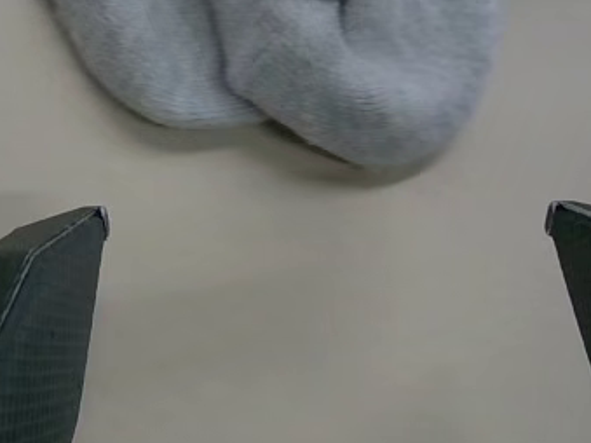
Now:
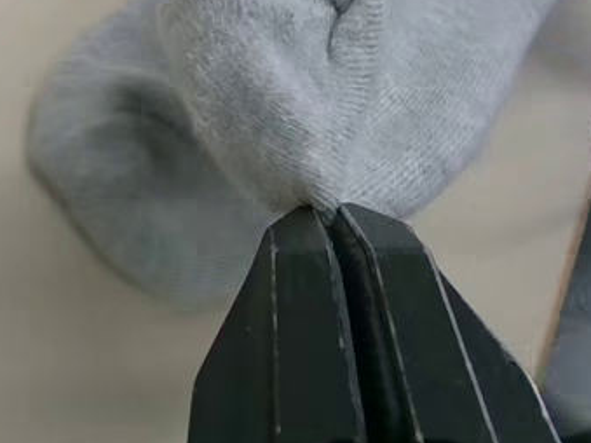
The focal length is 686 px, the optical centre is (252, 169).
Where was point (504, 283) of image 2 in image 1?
out of view
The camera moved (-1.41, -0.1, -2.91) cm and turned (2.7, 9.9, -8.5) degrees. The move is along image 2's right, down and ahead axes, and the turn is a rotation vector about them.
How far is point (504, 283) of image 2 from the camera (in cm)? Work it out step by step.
In image 1: out of view, so can't triangulate
Depth by eye ≈ 20.0 cm
